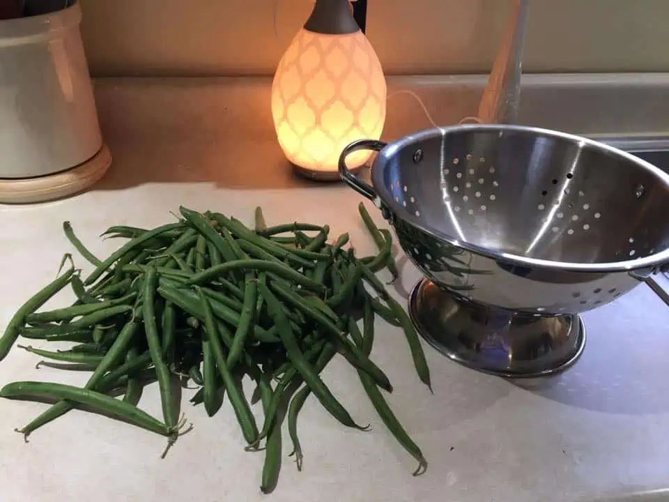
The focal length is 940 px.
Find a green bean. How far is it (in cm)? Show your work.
Location: (157, 347)
Endpoints: (149, 268), (170, 427)
Size in the image = √((170 − 149)² + (427 − 268)²) = 160 px
Physical size ≈ 11.3 cm
Distance = focal length × physical size ÷ size in the image = 940 × 11.3 ÷ 160 = 66.4 cm
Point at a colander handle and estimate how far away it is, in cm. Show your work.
Location: (352, 177)
Endpoints: (356, 191), (361, 139)
Size in the image = √((361 − 356)² + (191 − 139)²) = 52 px
Physical size ≈ 4.0 cm
Distance = focal length × physical size ÷ size in the image = 940 × 4.0 ÷ 52 = 72.3 cm
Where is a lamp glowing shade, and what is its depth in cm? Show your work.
Location: (327, 100)
Endpoints: (315, 176), (339, 35)
Size in the image = √((339 − 315)² + (176 − 35)²) = 143 px
Physical size ≈ 13.3 cm
Distance = focal length × physical size ÷ size in the image = 940 × 13.3 ÷ 143 = 87.4 cm
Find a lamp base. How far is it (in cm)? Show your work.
Location: (322, 173)
Endpoints: (295, 172), (366, 166)
Size in the image = √((366 − 295)² + (172 − 166)²) = 71 px
Physical size ≈ 7.1 cm
Distance = focal length × physical size ÷ size in the image = 940 × 7.1 ÷ 71 = 94.0 cm
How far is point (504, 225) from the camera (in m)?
0.826
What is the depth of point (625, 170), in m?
0.761
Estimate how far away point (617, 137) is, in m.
1.059
